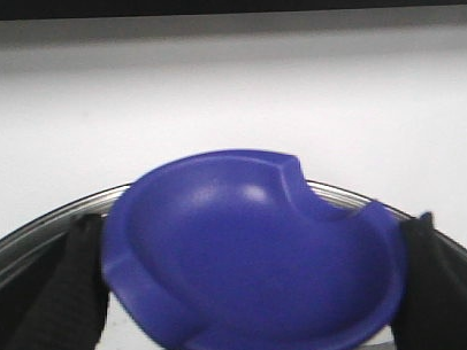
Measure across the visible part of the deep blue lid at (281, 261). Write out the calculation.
Actual size ≈ 5.5 cm
Edges: (102, 261), (404, 261)
Apparent size = 404 - 102 = 302 px
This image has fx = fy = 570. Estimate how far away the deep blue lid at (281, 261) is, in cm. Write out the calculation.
Distance from the camera = focal length * actual size / apparent size = 570 * 5.5 / 302 = 10.4 cm
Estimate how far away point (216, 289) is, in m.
0.109
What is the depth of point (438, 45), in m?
0.428
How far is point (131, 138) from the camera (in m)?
0.390
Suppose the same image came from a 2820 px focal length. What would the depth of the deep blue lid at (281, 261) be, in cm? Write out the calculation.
Distance from the camera = focal length * actual size / apparent size = 2820 * 5.5 / 302 = 51.4 cm
